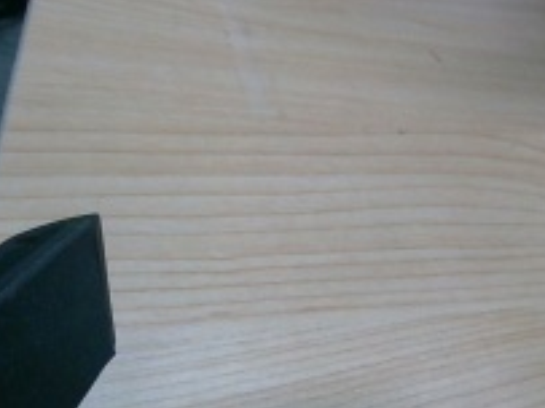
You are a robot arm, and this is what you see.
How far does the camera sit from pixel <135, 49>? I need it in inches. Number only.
9.3
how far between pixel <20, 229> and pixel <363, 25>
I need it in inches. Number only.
7.5
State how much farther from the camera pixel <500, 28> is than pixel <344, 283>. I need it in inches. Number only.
6.0
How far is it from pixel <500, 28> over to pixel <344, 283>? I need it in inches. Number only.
8.7
